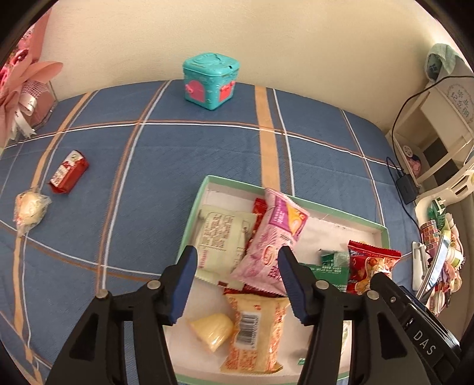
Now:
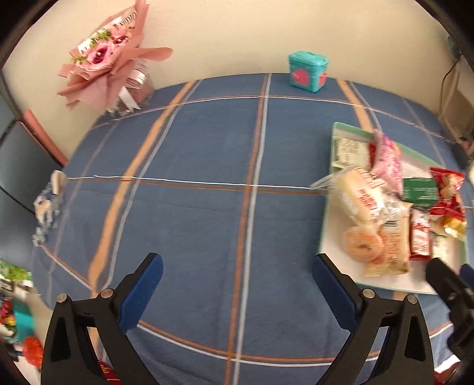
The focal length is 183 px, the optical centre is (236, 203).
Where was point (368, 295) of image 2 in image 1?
on the gripper
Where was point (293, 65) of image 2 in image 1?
[186, 75]
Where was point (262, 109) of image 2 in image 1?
[130, 146]
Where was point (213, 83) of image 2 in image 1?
[103, 98]
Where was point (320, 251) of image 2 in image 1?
[168, 348]
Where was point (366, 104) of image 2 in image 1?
[281, 126]
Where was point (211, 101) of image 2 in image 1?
[89, 130]
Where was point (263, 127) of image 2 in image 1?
[123, 178]
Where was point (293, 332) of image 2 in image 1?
out of view
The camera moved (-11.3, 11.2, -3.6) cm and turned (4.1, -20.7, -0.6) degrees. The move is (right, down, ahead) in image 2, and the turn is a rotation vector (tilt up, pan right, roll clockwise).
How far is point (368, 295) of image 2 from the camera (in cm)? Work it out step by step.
Match in image 1: it moves with the camera, so can't triangulate
Depth by eye: about 5.9 cm
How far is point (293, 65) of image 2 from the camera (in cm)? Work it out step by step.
Match in image 1: (186, 75)
Lens distortion: too large to triangulate
Depth by eye: about 30.2 cm
